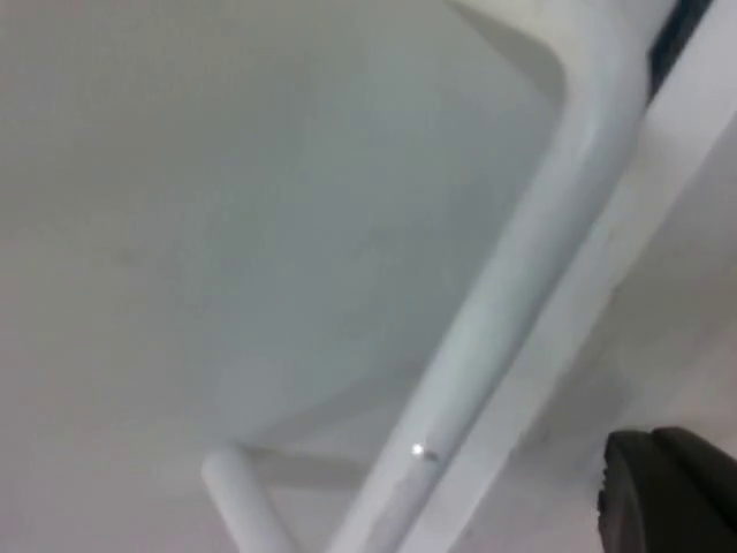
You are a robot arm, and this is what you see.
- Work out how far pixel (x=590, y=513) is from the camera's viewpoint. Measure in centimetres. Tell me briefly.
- Pixel (x=590, y=513) lies at roughly 13.0 centimetres from the camera.
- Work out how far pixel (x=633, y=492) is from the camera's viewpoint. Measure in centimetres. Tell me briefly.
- Pixel (x=633, y=492) lies at roughly 9.9 centimetres from the camera.
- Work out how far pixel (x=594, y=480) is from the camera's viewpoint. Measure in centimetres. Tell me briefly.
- Pixel (x=594, y=480) lies at roughly 12.4 centimetres from the camera.
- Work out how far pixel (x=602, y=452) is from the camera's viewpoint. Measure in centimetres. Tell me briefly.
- Pixel (x=602, y=452) lies at roughly 12.1 centimetres from the camera.
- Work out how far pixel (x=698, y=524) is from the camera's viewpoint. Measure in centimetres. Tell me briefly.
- Pixel (x=698, y=524) lies at roughly 8.7 centimetres from the camera.
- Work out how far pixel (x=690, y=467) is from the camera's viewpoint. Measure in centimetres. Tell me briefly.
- Pixel (x=690, y=467) lies at roughly 10.3 centimetres from the camera.
